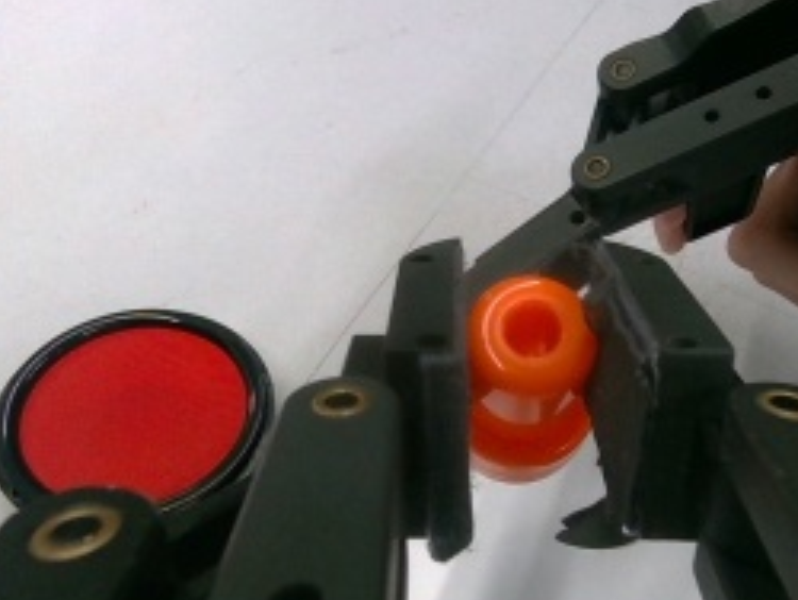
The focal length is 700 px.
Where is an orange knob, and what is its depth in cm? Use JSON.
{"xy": [531, 343], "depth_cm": 10.7}
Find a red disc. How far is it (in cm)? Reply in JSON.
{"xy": [138, 406], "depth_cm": 18.1}
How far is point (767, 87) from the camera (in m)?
0.131
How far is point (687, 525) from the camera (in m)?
0.087
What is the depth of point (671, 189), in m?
0.142
